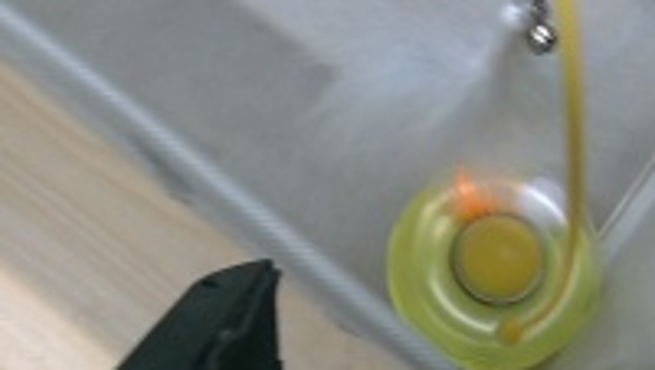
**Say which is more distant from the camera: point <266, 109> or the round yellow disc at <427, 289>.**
point <266, 109>

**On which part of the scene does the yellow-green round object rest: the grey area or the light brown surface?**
The grey area

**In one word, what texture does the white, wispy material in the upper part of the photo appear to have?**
Feathery

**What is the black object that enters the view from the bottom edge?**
A gripper finger

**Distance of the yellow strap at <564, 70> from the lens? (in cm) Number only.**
34.8

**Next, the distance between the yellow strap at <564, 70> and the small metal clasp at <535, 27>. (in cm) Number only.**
2.7

